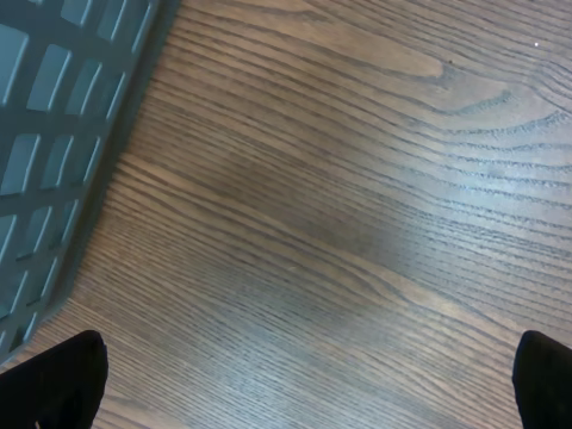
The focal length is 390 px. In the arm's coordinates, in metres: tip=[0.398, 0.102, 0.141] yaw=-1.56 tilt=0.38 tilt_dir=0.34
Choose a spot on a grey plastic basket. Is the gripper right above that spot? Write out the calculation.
Grey plastic basket: at (36, 64)
Going straight down, the gripper lands at: (334, 247)
Offset right in the image: about -0.106 m
Offset up in the image: about 0.083 m
Image right, in the arm's axes = (cos(yaw), sin(yaw)) = (cos(-1.56), sin(-1.56)) = (0.011, -1.000)
Image up, in the arm's axes = (-sin(yaw), cos(yaw)) = (1.000, 0.011)
Move = offset right * image right + offset up * image up = -0.106 * (0.011, -1.000) + 0.083 * (1.000, 0.011) = (0.082, 0.107) m
Target = tip + move = (0.398, 0.102) + (0.082, 0.107) = (0.480, 0.209) m
Length of the move = sqrt(0.082^2 + 0.107^2) = 0.135 m
Lined up (within 0.02 m)? 0.135 >= 0.02, so no
